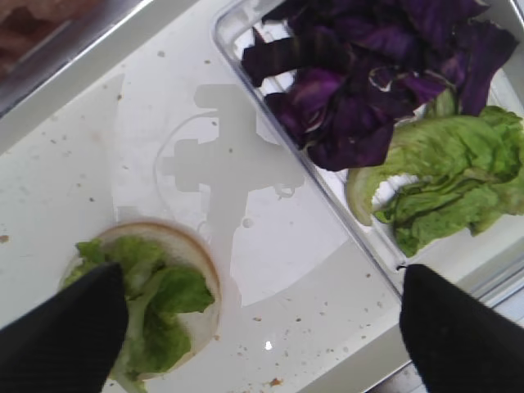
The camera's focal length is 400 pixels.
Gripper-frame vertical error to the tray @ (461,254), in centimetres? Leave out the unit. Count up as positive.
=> -6.2
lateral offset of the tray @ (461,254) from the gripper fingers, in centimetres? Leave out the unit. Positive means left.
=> -12.7
